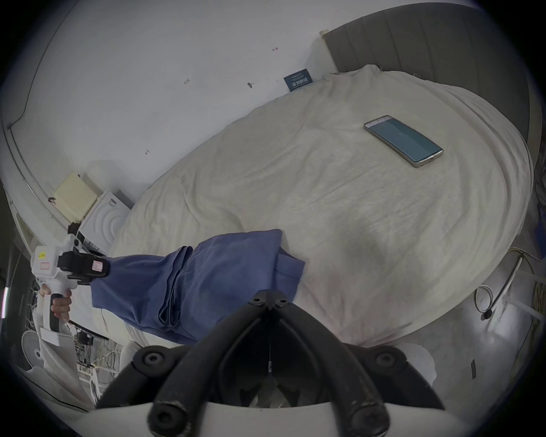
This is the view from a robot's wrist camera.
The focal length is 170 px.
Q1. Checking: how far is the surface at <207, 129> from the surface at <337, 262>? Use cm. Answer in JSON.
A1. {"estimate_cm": 125.4}

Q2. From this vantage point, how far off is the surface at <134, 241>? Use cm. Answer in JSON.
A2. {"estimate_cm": 54.8}

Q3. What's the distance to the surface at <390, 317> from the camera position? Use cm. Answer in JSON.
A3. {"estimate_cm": 11.6}

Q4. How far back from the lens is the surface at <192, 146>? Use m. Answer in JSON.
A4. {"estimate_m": 1.132}

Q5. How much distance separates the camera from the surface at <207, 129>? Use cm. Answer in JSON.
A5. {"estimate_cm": 105.9}

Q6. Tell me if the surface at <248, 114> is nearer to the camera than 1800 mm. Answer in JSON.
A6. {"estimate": true}

